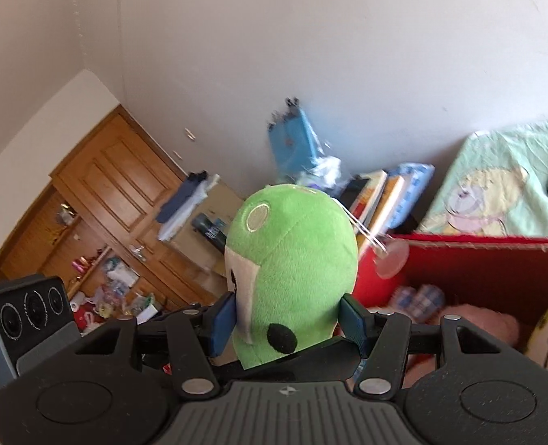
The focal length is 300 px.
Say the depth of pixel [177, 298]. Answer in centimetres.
About 247.7 centimetres.
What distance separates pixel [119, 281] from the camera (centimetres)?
About 236.5 centimetres.
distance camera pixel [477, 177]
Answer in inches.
About 16.8 inches.
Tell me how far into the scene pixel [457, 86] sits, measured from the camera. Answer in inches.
About 18.5 inches.
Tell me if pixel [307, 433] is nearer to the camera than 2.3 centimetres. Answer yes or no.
No.
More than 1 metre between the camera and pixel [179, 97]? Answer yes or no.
Yes.
